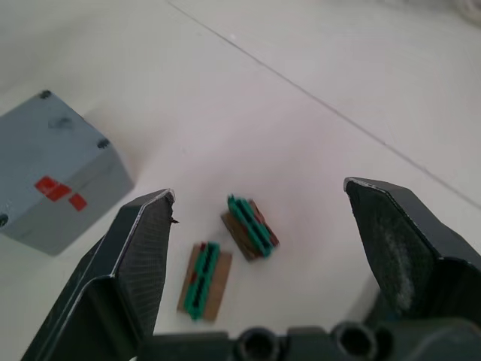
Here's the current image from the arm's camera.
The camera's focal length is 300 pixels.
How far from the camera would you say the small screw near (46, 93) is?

18.6 cm

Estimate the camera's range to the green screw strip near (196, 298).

17.3 cm

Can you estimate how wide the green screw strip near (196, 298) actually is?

1.1 cm

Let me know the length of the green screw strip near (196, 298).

4.5 cm

